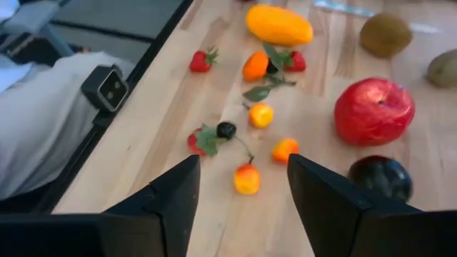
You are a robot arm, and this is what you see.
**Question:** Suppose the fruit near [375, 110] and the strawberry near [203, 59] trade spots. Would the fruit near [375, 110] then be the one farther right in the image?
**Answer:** no

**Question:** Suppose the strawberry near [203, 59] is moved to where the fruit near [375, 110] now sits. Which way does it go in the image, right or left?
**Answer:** right

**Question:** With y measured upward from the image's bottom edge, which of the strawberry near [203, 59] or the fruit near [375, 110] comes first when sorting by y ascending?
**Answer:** the fruit

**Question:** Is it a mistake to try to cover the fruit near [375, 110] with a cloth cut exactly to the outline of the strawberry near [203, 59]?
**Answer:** yes

